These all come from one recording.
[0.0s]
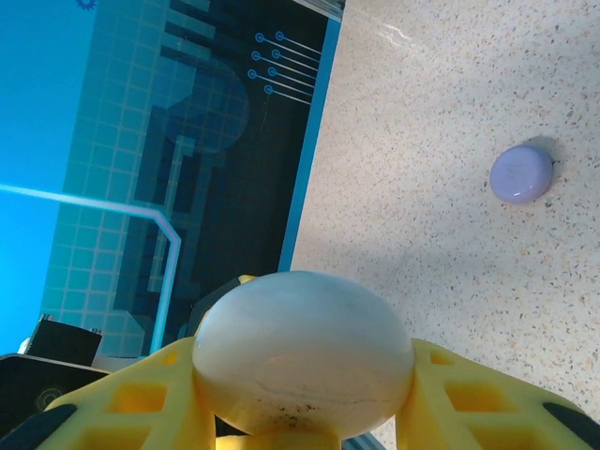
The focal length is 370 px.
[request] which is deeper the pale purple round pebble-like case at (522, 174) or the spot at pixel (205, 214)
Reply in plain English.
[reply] Between the spot at pixel (205, 214) and the pale purple round pebble-like case at (522, 174), the one that lies farther from the camera is the spot at pixel (205, 214).
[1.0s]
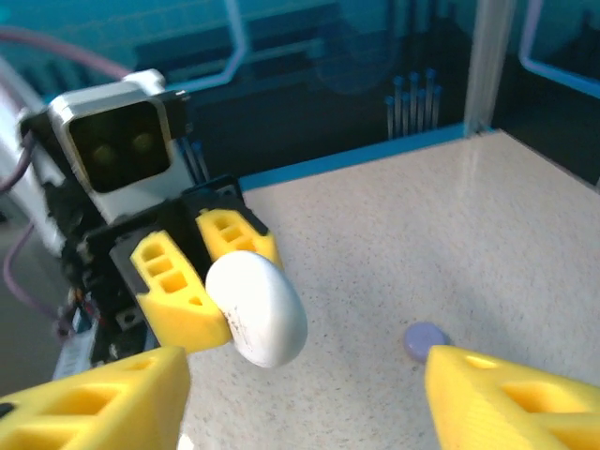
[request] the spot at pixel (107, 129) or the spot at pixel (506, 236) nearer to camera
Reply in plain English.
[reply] The spot at pixel (107, 129) and the spot at pixel (506, 236) differ in depth, and the closer of them is the spot at pixel (107, 129).
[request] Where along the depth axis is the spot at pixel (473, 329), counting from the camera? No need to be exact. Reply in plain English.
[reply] The spot at pixel (473, 329) sits 0.45 m from the camera.
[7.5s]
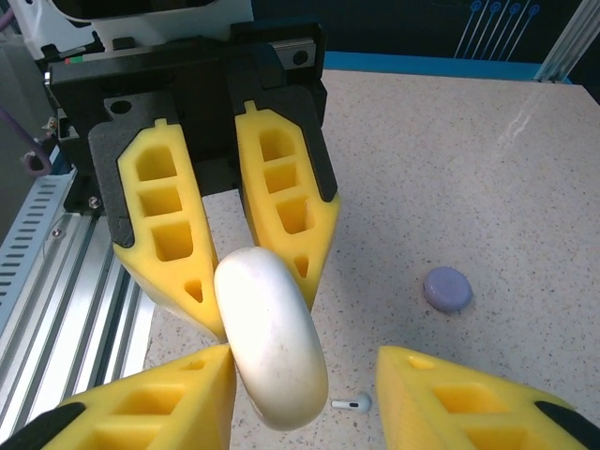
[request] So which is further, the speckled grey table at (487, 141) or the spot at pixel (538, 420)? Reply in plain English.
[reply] Between the speckled grey table at (487, 141) and the spot at pixel (538, 420), the greater distance from the camera belongs to the speckled grey table at (487, 141).
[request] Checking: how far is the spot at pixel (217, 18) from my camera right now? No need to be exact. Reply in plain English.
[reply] The range from the camera to the spot at pixel (217, 18) is 0.13 m.
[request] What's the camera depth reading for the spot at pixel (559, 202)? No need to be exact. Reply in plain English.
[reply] The range from the camera to the spot at pixel (559, 202) is 0.50 m.
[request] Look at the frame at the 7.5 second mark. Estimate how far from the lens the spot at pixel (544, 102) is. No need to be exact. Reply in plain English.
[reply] In camera coordinates, the spot at pixel (544, 102) has a depth of 0.64 m.
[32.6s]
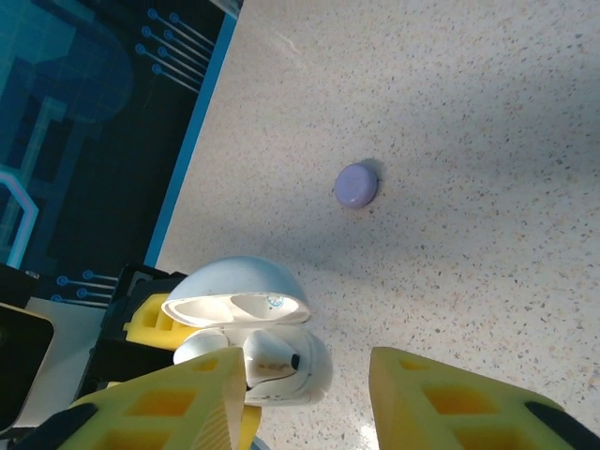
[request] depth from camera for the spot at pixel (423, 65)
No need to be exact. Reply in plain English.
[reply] The spot at pixel (423, 65) is at a depth of 0.39 m.
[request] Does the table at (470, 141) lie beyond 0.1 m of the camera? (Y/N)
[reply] Y
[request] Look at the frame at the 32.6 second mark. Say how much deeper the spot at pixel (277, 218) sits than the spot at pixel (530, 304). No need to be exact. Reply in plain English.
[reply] Depth-wise, the spot at pixel (277, 218) exceeds the spot at pixel (530, 304) by 0.22 m.
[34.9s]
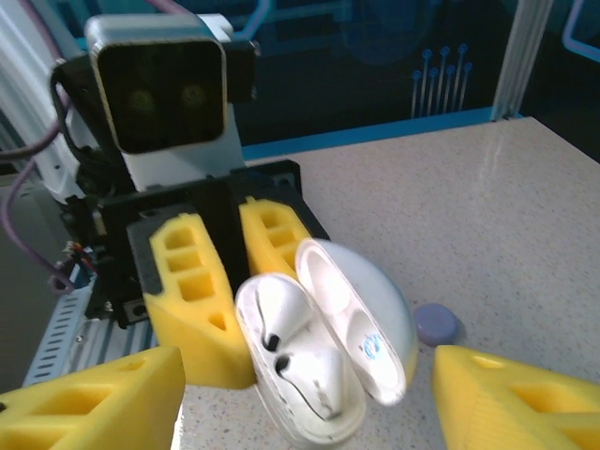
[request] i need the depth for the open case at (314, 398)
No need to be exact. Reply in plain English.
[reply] The open case at (314, 398) lies at roughly 0.09 m from the camera.
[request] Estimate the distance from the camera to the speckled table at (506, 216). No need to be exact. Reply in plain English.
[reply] The speckled table at (506, 216) lies at roughly 0.55 m from the camera.
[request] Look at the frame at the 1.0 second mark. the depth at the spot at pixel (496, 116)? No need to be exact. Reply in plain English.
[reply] The distance between the lens and the spot at pixel (496, 116) is 0.83 m.
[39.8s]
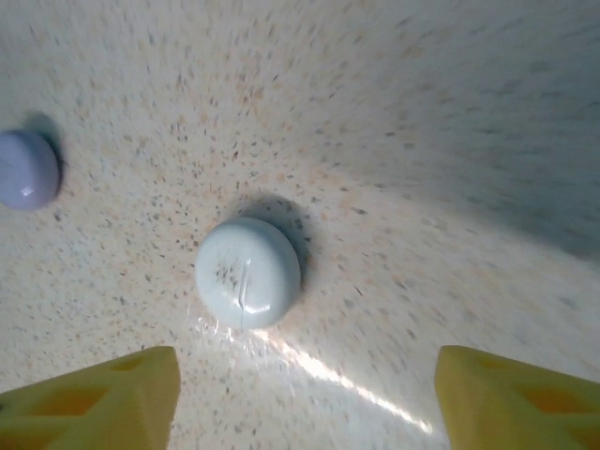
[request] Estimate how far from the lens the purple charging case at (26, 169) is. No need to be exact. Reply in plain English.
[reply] From the viewpoint of this photo, the purple charging case at (26, 169) is 0.21 m away.
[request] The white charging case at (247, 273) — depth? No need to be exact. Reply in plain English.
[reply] The white charging case at (247, 273) lies at roughly 0.15 m from the camera.
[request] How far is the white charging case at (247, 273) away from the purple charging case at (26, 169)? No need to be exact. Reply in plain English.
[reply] As the crow flies, the white charging case at (247, 273) to the purple charging case at (26, 169) is 0.16 m.
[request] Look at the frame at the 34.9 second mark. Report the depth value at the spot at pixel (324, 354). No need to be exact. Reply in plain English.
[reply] The camera sees the spot at pixel (324, 354) at a depth of 0.09 m.
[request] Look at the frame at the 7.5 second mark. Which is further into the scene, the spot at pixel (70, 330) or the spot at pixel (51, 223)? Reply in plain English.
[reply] Measured from the camera, the farther of the spot at pixel (70, 330) and the spot at pixel (51, 223) is the spot at pixel (51, 223).
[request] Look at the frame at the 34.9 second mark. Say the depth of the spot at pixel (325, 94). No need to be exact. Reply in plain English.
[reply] Looking through the camera, the spot at pixel (325, 94) is about 0.75 m away.
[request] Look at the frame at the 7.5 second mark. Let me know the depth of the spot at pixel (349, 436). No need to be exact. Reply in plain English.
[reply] In camera coordinates, the spot at pixel (349, 436) has a depth of 0.31 m.
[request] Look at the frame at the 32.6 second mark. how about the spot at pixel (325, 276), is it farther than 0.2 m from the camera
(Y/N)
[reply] Y
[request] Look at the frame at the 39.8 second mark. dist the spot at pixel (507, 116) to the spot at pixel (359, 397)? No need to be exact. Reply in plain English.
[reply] distance from the spot at pixel (507, 116) to the spot at pixel (359, 397) is roughly 0.12 m
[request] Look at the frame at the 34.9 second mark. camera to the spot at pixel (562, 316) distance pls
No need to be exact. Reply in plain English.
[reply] The distance between the lens and the spot at pixel (562, 316) is 0.42 m.
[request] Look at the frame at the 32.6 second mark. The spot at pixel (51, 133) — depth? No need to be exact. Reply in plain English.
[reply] From the lens, the spot at pixel (51, 133) is about 0.63 m away.
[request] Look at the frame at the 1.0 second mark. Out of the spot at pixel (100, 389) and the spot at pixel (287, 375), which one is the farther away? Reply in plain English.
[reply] Out of the spot at pixel (100, 389) and the spot at pixel (287, 375), the one further from the camera is the spot at pixel (287, 375).
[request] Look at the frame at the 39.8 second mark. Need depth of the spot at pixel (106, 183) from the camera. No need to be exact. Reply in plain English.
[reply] The depth of the spot at pixel (106, 183) is 0.21 m.
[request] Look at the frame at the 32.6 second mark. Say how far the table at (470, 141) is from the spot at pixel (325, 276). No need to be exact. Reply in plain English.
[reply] The distance from the table at (470, 141) to the spot at pixel (325, 276) is 0.20 m.
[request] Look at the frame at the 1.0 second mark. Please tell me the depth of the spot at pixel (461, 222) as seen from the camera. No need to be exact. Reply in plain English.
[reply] The spot at pixel (461, 222) has a depth from the camera of 0.60 m.
